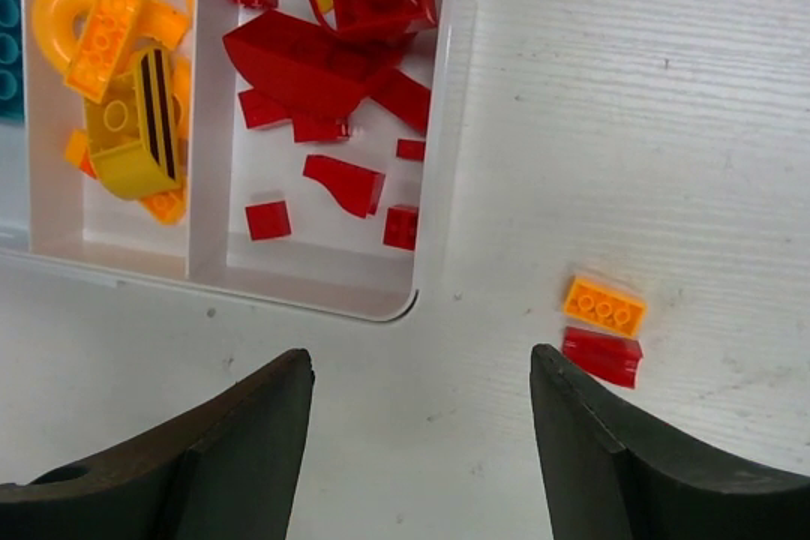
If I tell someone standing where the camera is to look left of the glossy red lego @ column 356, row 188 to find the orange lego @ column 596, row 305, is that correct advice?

No.

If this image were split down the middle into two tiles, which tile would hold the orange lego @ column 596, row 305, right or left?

Right.

